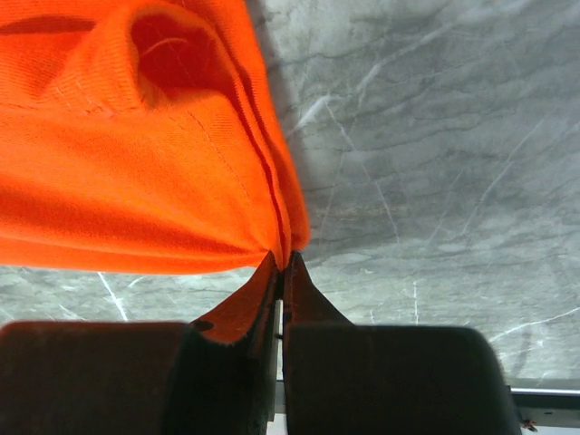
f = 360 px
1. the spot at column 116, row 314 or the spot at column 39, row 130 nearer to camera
The spot at column 39, row 130
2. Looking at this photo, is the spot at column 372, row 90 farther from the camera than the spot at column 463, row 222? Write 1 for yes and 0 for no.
0
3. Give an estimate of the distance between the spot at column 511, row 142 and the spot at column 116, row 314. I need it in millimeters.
About 226 mm
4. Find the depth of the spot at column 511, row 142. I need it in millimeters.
About 98 mm
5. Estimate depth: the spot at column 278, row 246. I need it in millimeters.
About 132 mm
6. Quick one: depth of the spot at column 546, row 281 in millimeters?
About 152 mm
